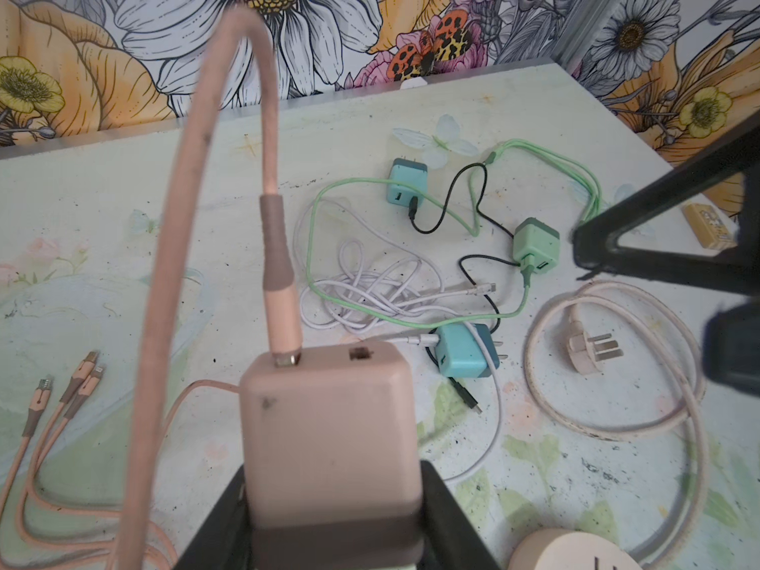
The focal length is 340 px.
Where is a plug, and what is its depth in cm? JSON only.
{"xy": [588, 350], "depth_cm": 30.4}
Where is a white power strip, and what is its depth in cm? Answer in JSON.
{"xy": [568, 567], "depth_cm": 22.6}
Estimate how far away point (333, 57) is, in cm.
47.4
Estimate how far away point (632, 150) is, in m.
0.51
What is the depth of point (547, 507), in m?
0.27
